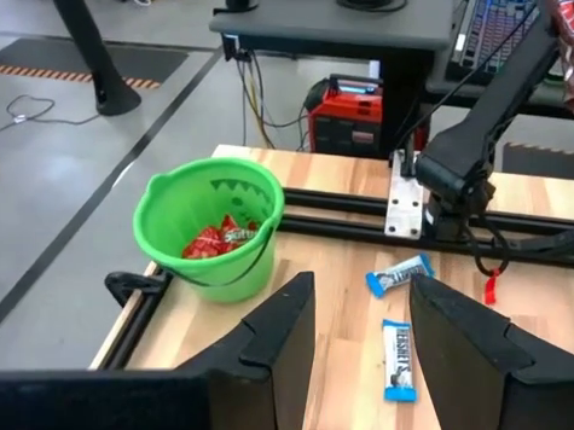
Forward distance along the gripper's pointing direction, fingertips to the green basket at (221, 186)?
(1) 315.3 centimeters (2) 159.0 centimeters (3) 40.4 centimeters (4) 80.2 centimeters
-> 3
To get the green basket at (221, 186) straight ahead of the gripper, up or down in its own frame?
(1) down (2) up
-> 1
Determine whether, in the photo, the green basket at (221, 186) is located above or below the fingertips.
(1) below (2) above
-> 2
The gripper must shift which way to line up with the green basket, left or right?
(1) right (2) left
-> 2
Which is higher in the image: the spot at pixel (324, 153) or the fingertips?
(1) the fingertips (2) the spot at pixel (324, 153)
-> 2
